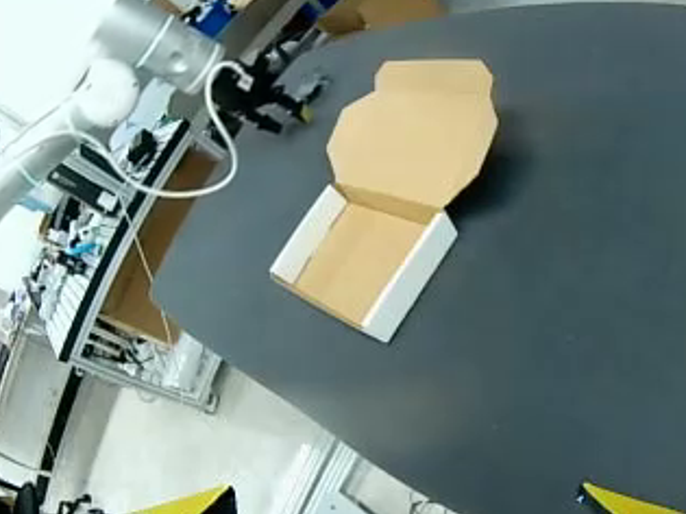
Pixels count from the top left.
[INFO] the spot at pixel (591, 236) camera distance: 37.9 cm
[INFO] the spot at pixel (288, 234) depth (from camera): 68.4 cm
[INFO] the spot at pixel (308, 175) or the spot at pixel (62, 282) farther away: The spot at pixel (62, 282)
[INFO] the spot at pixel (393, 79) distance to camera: 56.8 cm
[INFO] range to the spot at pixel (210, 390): 193.0 cm
